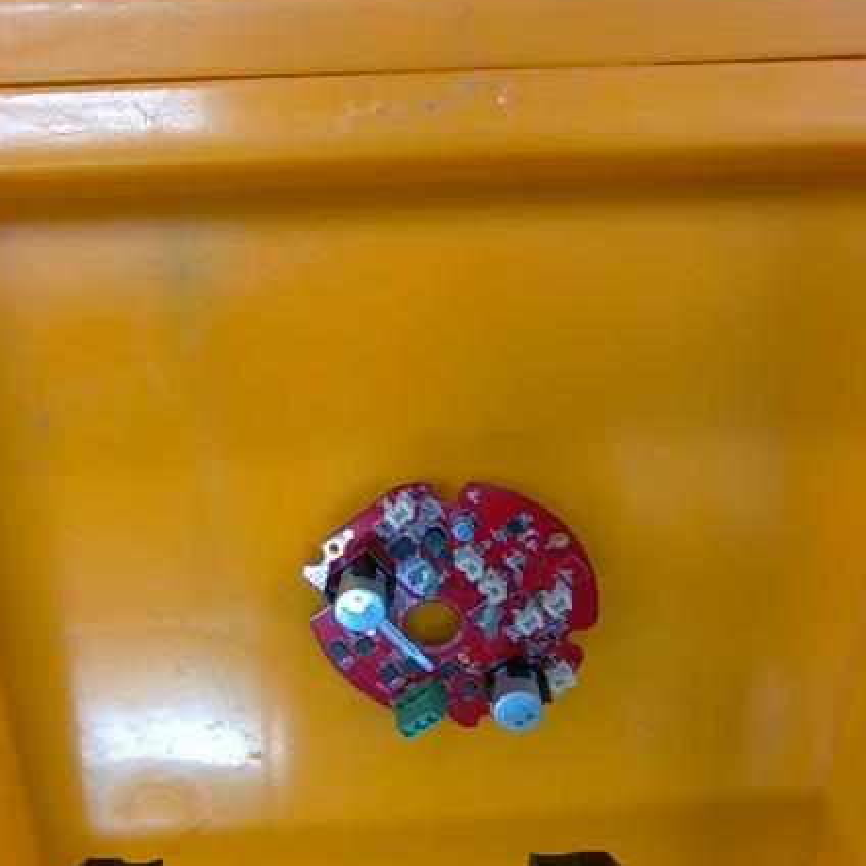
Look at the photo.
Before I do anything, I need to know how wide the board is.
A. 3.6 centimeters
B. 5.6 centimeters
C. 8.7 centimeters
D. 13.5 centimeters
C
